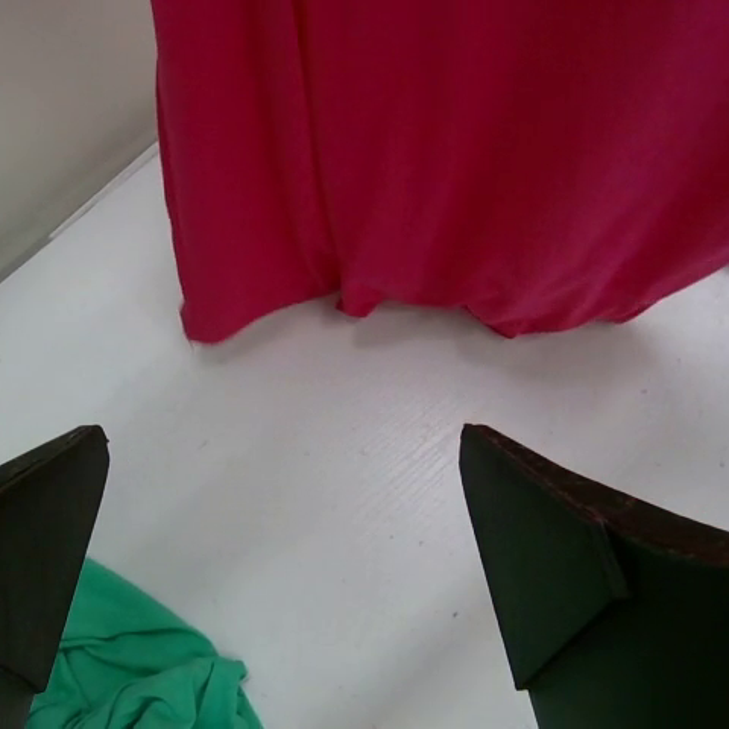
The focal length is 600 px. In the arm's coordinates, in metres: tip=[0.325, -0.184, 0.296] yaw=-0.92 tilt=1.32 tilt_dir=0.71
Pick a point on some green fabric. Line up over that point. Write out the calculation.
Green fabric: pixel (134, 669)
Spot straight below the gripper: (392, 563)
Offset right in the picture ≈ -0.178 m
Offset up in the picture ≈ -0.064 m
Picture right, in the arm's axes = (cos(yaw), sin(yaw)) = (cos(-0.92), sin(-0.92)) = (0.606, -0.796)
Picture up, in the arm's axes = (-sin(yaw), cos(yaw)) = (0.796, 0.606)
Move = offset right · picture right + offset up · picture up = -0.178 · (0.606, -0.796) + (-0.064) · (0.796, 0.606) = (-0.159, 0.103) m
Target = tip + move = (0.325, -0.184) + (-0.159, 0.103) = (0.166, -0.081) m
Length of the move = √((-0.159)² + 0.103²) = 0.189 m
Lined up to begin with (within 0.02 m)? 0.189 ≥ 0.02, so no
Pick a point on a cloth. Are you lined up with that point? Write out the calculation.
Cloth: pixel (529, 166)
Spot straight below the gripper: (392, 563)
Offset right in the picture ≈ 0.096 m
Offset up in the picture ≈ 0.159 m
Picture right, in the arm's axes = (cos(yaw), sin(yaw)) = (cos(-0.92), sin(-0.92)) = (0.606, -0.796)
Picture up, in the arm's axes = (-sin(yaw), cos(yaw)) = (0.796, 0.606)
Move = offset right · picture right + offset up · picture up = 0.096 · (0.606, -0.796) + 0.159 · (0.796, 0.606) = (0.185, 0.020) m
Target = tip + move = (0.325, -0.184) + (0.185, 0.020) = (0.510, -0.164) m
Length of the move = √(0.185² + 0.020²) = 0.186 m
Lined up (within 0.02 m)? 0.186 ≥ 0.02, so no
